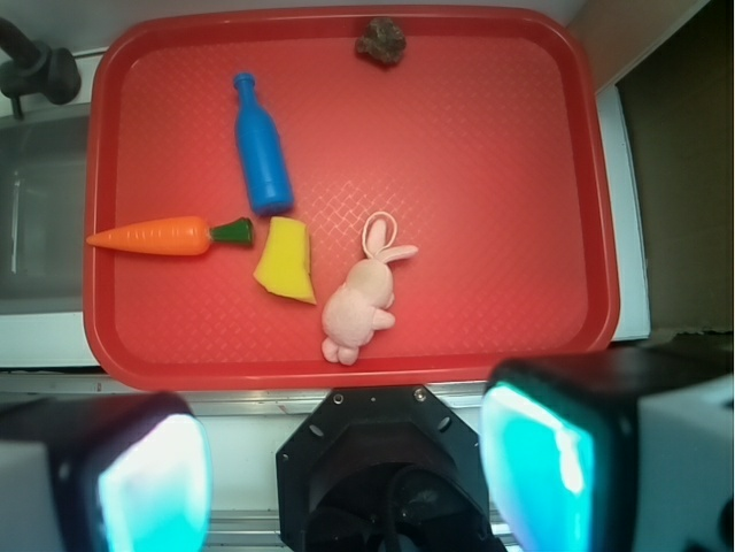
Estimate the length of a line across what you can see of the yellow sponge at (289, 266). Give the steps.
Physical span ≈ 5.6 cm
Opposite edges: (282, 297), (301, 222)
Span in pixels = √((301 − 282)² + (297 − 222)²) = 77 px
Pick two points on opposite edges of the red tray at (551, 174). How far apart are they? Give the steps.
Physical span ≈ 41.3 cm
Opposite edges: (86, 208), (607, 185)
Span in pixels = √((607 − 86)² + (208 − 185)²) = 522 px
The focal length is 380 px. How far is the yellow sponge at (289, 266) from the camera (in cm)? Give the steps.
Depth = focal length × physical span ÷ span in pixels = 380 × 5.6 ÷ 77 = 27.6 cm
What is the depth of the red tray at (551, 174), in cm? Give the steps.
Depth = focal length × physical span ÷ span in pixels = 380 × 41.3 ÷ 522 = 30.1 cm
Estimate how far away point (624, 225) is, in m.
0.310
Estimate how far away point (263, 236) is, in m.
0.295
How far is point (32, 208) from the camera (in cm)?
30.3
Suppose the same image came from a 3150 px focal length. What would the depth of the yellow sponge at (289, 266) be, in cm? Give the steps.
Depth = focal length × physical span ÷ span in pixels = 3150 × 5.6 ÷ 77 = 229.1 cm
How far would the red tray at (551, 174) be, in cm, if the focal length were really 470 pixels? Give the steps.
Depth = focal length × physical span ÷ span in pixels = 470 × 41.3 ÷ 522 = 37.2 cm
